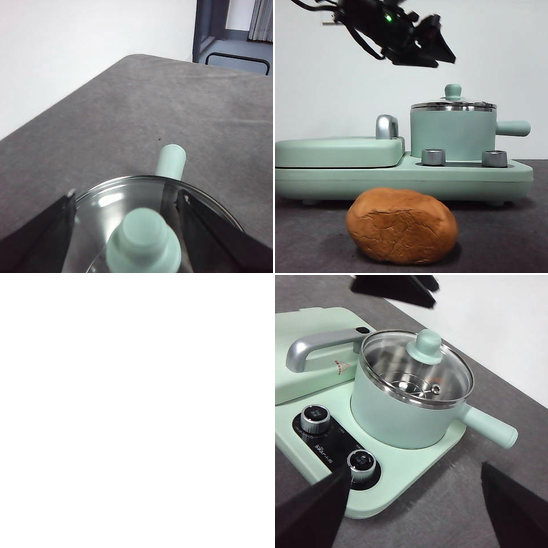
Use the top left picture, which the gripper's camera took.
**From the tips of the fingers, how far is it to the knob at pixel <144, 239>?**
approximately 49 mm

